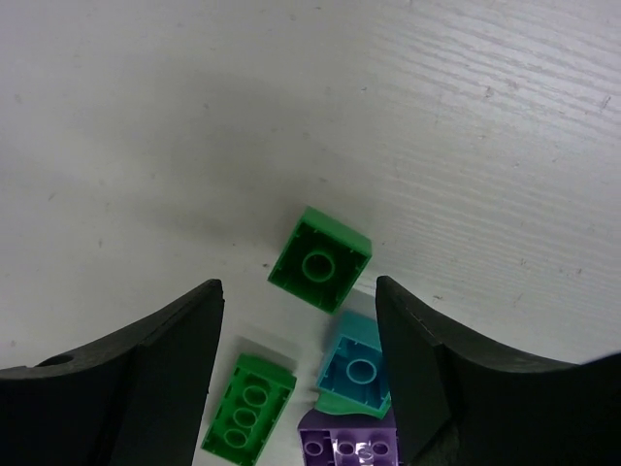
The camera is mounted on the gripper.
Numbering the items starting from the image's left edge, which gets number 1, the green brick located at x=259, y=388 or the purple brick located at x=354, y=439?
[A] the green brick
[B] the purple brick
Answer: A
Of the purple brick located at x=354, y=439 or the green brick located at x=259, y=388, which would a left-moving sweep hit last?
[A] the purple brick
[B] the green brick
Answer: B
